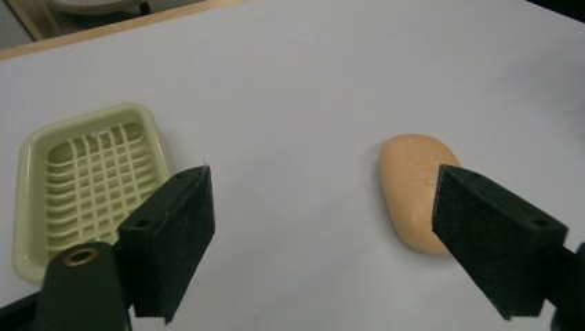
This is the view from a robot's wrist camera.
Camera-to-soap bar at column 413, row 186 range, in m? -> 0.186
Looking at this photo, is the dish at column 88, row 177 or the spot at pixel column 326, row 90 farther from where the picture was taken? -> spot at pixel column 326, row 90
Depth estimate for the spot at pixel column 471, row 65, please. (Unit: m) -> 0.312
How far from the camera would you say the spot at pixel column 541, row 159 is, in m? -> 0.231
